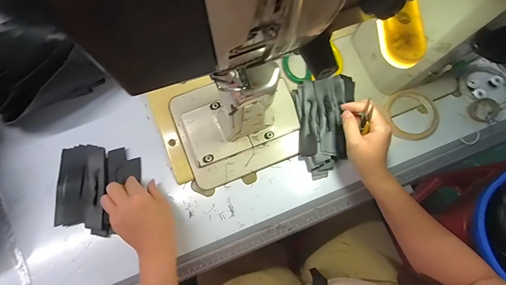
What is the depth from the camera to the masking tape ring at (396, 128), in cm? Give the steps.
Edge pixels: (382, 112), (439, 113)
True size across the view ≈ 9.9 cm
Size in the image = √((439 - 382)² + (113 - 112)²) = 57 px
Focal length ≈ 280 px
Distance = focal length × true size / size in the image = 280 × 9.9 / 57 = 48.6 cm
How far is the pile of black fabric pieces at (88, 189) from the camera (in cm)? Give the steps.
Edge pixels: (97, 145), (97, 235)
True size across the view ≈ 14.9 cm
Size in the image = 235 - 145 = 90 px
Distance = focal length × true size / size in the image = 280 × 14.9 / 90 = 46.4 cm
